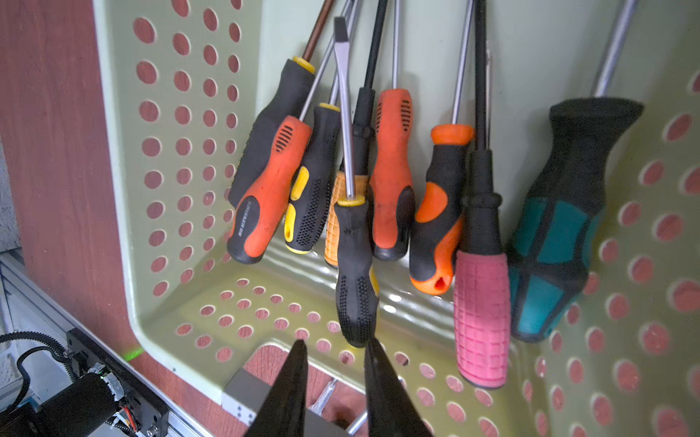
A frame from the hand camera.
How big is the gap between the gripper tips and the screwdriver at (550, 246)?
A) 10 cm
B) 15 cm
A) 10 cm
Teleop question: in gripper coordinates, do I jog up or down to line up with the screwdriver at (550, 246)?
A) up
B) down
A) up
